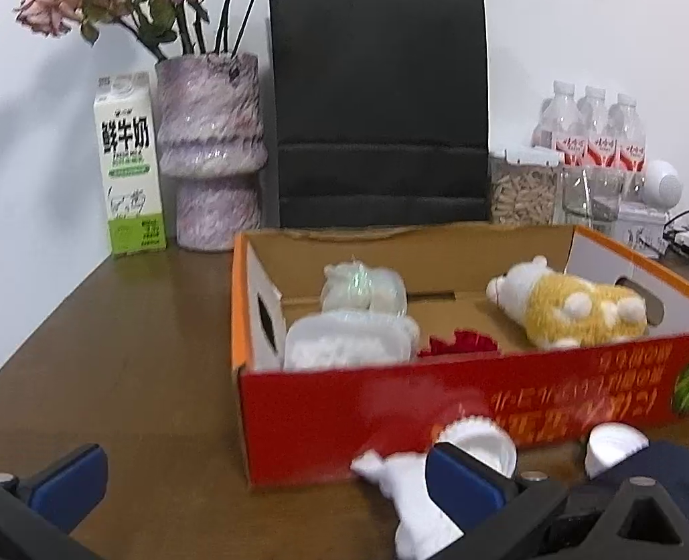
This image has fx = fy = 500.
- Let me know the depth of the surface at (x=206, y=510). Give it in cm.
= 21.3
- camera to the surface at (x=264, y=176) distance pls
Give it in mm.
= 637
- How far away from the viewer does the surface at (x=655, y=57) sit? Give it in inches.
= 25.6
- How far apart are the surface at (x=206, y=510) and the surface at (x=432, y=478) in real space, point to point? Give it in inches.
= 5.3
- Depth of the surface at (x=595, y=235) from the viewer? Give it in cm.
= 42.9
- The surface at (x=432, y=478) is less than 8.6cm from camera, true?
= No
